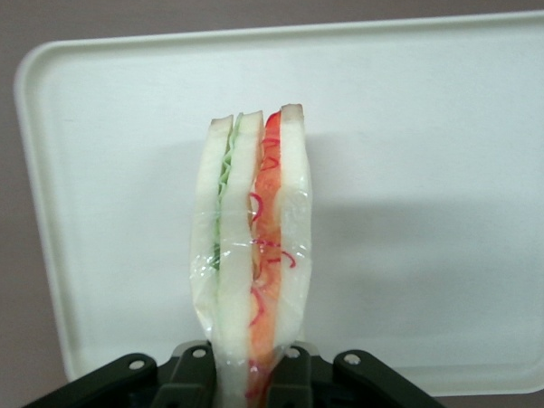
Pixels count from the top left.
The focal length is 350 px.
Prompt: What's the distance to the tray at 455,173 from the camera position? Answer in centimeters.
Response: It's roughly 24.4 centimeters from the lens.

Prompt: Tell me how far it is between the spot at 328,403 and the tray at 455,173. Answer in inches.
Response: About 7.7 inches apart.

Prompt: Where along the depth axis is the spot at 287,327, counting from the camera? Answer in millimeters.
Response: I'd say 126 millimeters.

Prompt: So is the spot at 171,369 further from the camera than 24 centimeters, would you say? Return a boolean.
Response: false

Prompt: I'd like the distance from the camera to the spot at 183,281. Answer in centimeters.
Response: The camera is 26.3 centimeters from the spot at 183,281.

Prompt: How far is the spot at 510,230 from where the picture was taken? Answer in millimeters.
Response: About 249 millimeters from the camera.

